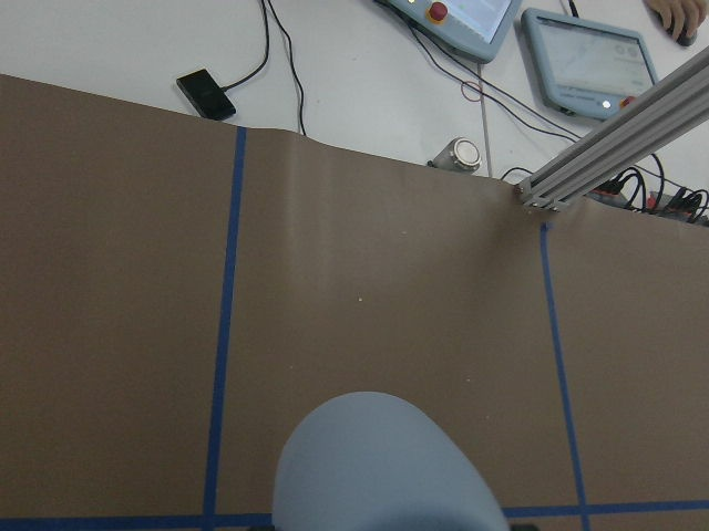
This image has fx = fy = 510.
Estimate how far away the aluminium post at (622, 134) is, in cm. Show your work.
True size ~ 5.8 cm
Edge pixels: (611, 119), (641, 160)
Apparent size = sqrt((641 - 611)**2 + (160 - 119)**2) = 51 px
Depth = focal length * true size / apparent size = 510 * 5.8 / 51 = 58.0 cm
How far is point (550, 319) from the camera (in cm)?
63.4
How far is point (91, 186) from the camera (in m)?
0.497
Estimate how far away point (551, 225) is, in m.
0.686
